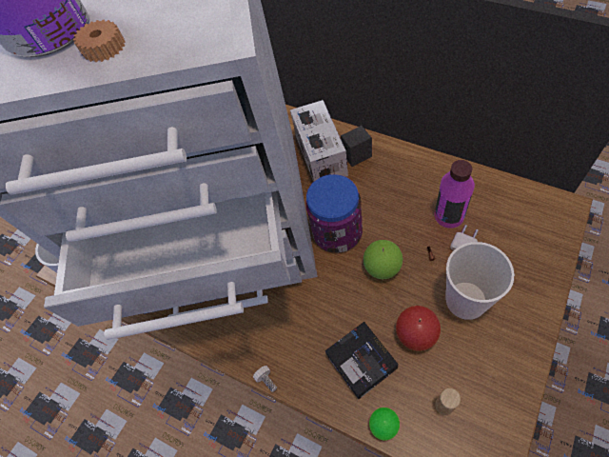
Prompt: the camera and the box at x=362, y=360 less than 1 m apart? (yes/no)
Response: Yes.

Prompt: ok so the cup at x=477, y=279 and the gear at x=99, y=40, which one is further away from the camera in this shot
Reply in plain English.
Response: The cup is the farther one.

Prompt: If I'm looking through this camera, how far away is the point at x=149, y=229? Reply in plain English.
Response: It's 0.596 m away.

Prompt: Please report the distance between the lens and the point at x=314, y=207. Reply in plain English.
Response: Somewhere near 0.666 m.

Prompt: From the camera's point of view, is the bolt at x=265, y=377 more than 1 m away? (yes/no)
Response: No.

Prompt: Give the depth of the point at x=460, y=279 relative to the camera. Reply in plain English.
Response: Its depth is about 0.679 m.

Prompt: How far away from the viewer does the point at x=456, y=338 sit? Reply in plain English.
Response: Around 0.652 m.

